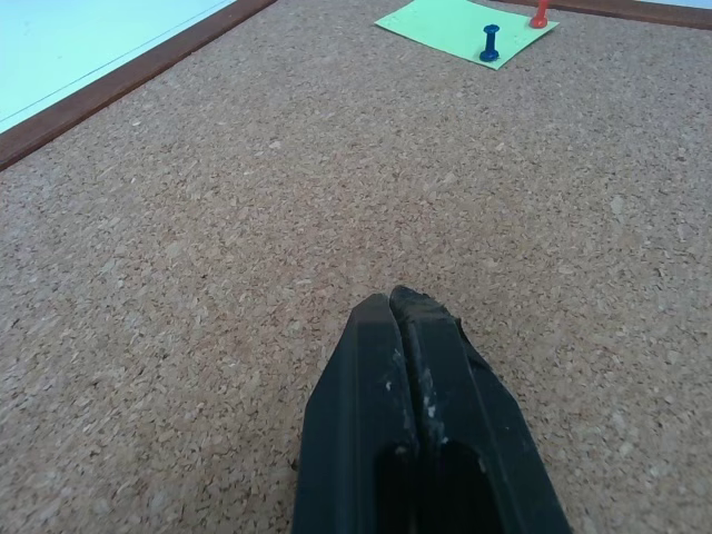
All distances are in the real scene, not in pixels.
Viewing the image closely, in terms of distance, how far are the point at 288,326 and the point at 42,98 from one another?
17.7cm

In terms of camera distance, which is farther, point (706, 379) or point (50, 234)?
point (50, 234)

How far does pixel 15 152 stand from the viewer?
0.154m

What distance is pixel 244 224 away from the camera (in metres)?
0.128

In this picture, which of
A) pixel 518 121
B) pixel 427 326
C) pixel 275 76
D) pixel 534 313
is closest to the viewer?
pixel 427 326

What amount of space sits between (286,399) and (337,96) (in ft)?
0.407

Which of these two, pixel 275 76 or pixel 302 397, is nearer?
pixel 302 397

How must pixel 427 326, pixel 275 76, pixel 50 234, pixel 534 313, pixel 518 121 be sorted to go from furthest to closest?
pixel 275 76 → pixel 518 121 → pixel 50 234 → pixel 534 313 → pixel 427 326

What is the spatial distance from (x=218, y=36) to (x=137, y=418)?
19.2 cm

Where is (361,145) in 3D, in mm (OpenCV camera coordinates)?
(2, -43, 150)

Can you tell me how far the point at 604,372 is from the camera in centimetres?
9.6

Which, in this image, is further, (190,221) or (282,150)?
(282,150)

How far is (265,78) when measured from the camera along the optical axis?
0.182 metres

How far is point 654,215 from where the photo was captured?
4.95 inches

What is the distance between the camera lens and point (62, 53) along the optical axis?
22.1 centimetres

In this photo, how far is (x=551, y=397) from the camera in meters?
0.093

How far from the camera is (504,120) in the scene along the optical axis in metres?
0.158

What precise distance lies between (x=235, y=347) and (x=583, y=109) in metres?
0.149

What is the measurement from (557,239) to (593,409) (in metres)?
0.049

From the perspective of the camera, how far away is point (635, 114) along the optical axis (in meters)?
0.158

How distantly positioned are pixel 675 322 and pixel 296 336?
92mm

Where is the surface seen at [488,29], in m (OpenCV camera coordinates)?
(0.056, -0.101, 0.182)

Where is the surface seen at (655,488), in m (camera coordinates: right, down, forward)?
(0.057, 0.042, 0.082)
